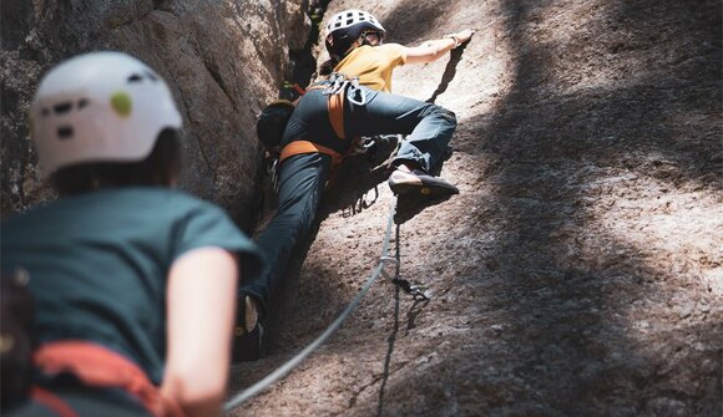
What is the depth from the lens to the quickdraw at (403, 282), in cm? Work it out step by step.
Edge pixels: (379, 258), (428, 299)
True size parallel to the image plane ≈ 36.5 cm
Size in pixels = sqrt((428 - 379)^2 + (299 - 258)^2) = 64 px
Focal length ≈ 720 px
Distance from the camera = focal length * true size / size in pixels = 720 * 36.5 / 64 = 410.6 cm
